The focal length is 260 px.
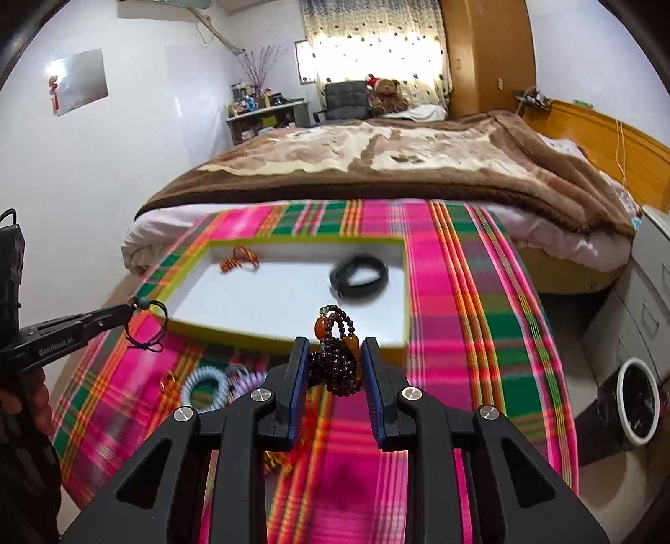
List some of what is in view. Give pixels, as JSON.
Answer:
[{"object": "yellow-rimmed box", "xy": [289, 338]}]

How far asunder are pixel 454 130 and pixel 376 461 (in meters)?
1.699

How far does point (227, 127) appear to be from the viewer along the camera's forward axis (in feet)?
6.757

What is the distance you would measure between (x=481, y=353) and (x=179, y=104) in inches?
89.72

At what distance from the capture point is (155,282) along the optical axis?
341mm

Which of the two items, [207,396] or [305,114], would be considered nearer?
[207,396]

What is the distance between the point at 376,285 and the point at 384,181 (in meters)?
0.364

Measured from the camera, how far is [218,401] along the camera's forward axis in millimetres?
184

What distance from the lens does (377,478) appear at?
0.448 feet

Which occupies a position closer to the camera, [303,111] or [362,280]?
[362,280]

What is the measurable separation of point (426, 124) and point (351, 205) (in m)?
1.543

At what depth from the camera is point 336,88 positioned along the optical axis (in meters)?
1.993

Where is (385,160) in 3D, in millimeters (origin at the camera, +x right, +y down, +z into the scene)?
(184, -425, 830)

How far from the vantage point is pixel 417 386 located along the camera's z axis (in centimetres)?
18.8

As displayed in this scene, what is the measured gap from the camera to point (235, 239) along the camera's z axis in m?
0.341

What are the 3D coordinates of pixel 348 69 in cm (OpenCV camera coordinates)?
(14.9, -209.9, 191.9)

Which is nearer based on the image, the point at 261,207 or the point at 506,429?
the point at 506,429

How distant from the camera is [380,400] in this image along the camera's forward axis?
7.2 centimetres
